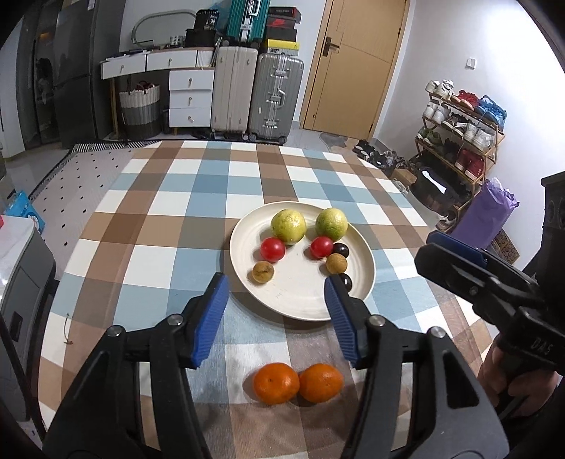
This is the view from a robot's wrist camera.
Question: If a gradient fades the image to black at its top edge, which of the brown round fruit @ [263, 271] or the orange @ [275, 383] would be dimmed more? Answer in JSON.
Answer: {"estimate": "the brown round fruit"}

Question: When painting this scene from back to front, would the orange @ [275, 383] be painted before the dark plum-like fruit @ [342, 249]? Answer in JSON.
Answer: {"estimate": "no"}

